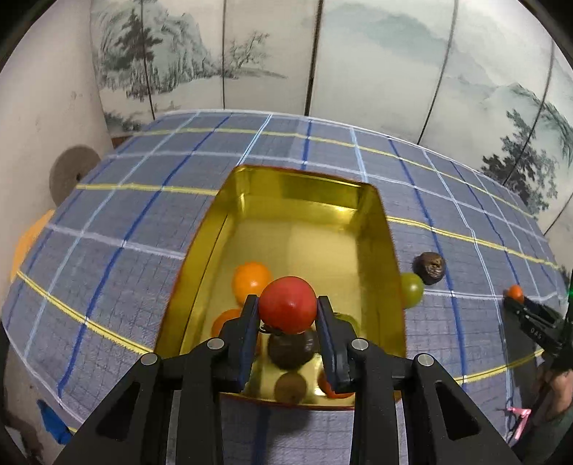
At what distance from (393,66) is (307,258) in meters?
0.830

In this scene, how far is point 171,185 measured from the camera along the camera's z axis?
303mm

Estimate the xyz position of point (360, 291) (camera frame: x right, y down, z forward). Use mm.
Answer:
(75, 60, 212)

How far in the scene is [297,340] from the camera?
15.0 centimetres

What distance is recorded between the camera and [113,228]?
0.239 meters

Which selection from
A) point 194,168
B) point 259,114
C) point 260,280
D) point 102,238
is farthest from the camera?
point 259,114

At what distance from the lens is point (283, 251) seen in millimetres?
237

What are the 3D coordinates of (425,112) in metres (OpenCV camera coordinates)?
(0.563, -0.496, 0.681)

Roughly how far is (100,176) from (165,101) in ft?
3.251

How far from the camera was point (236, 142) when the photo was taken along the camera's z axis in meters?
0.400

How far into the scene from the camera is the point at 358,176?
35.2cm

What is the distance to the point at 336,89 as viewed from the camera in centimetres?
71.5

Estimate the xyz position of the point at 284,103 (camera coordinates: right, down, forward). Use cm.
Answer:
(-0.7, -54.9, 83.2)

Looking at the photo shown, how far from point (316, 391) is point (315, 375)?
1.4cm

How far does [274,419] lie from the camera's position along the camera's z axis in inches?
5.07

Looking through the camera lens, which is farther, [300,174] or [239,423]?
[300,174]

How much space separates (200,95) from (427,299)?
127.3 centimetres

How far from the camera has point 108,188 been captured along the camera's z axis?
29.6 cm

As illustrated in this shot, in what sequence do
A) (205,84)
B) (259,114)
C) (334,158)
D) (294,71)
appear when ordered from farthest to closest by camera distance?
1. (205,84)
2. (294,71)
3. (259,114)
4. (334,158)

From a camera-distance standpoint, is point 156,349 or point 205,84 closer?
point 156,349

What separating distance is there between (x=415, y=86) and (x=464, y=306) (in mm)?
826

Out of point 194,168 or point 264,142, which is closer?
point 194,168

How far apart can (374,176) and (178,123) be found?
479 millimetres
